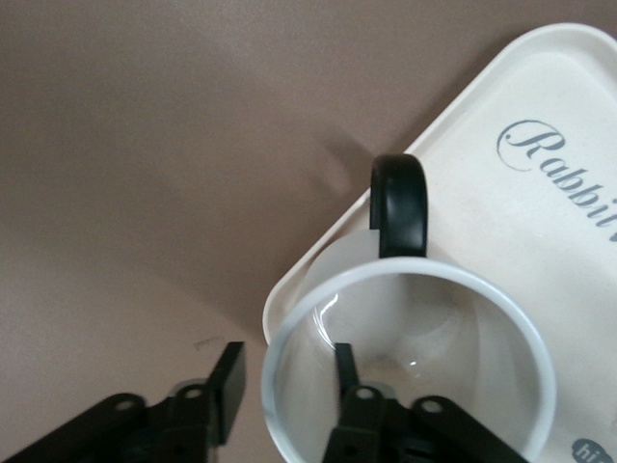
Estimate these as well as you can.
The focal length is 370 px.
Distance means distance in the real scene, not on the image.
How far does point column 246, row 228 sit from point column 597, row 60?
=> Straight line: 18.6cm.
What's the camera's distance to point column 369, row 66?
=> 18.3cm, roughly.
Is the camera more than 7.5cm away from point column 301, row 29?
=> Yes.
